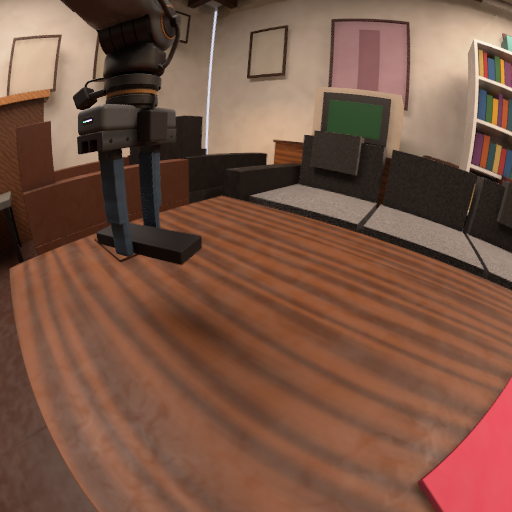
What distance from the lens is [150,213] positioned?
0.307m

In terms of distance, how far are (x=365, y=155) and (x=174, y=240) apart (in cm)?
163.9

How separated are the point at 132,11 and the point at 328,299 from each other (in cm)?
49.2

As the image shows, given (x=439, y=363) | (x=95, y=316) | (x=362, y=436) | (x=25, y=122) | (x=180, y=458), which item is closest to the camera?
(x=180, y=458)

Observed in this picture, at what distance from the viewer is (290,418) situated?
0.717 ft

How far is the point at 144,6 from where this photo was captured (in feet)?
0.411

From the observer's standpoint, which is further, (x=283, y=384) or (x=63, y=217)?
(x=63, y=217)

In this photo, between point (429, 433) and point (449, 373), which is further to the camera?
point (449, 373)

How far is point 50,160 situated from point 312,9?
335.2 cm

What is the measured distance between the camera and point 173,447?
6.95 inches

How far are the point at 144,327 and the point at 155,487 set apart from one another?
0.227 m

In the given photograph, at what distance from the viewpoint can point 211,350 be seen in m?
0.300

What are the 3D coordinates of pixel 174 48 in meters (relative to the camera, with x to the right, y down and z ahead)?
(-0.091, -0.231, 0.190)

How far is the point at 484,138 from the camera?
1.189m

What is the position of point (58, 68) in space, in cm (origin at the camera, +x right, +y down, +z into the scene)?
(-215.4, -204.5, 143.4)

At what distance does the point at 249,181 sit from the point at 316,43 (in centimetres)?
238.0

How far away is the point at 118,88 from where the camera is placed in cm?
18.4

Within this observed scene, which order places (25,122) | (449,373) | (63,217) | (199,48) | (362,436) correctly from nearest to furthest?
(362,436) < (449,373) < (63,217) < (25,122) < (199,48)

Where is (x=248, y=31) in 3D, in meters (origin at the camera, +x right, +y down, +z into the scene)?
(-0.109, -3.249, 2.452)

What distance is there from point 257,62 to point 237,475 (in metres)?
3.705

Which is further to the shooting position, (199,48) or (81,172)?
(199,48)

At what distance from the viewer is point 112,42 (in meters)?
0.159

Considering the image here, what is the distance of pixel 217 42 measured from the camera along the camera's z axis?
9.123 feet
